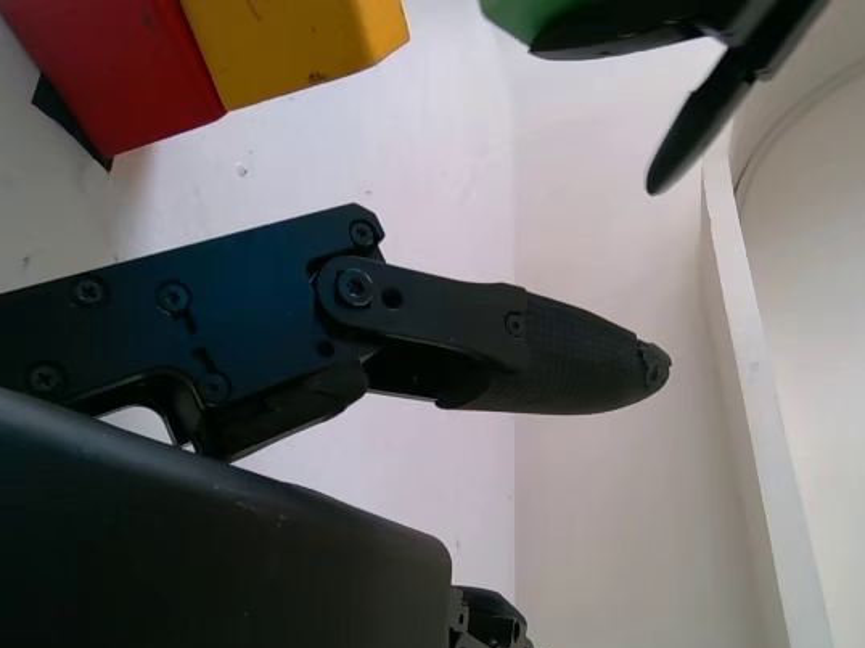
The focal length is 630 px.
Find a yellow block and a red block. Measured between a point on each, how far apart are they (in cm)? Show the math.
Yellow block: pixel (266, 49), depth ≈ 16.2 cm
Red block: pixel (122, 60), depth ≈ 16.9 cm
Gap across the image ≈ 4.0 cm
Depth gap = 16.9 - 16.2 = 0.7 cm
Distance = sqrt(gap across the image^2 + depth gap^2) = sqrt(4.0^2 + 0.7^2) = 4.1 cm
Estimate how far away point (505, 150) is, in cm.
74.4
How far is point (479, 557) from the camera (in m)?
0.480
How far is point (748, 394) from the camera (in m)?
0.587
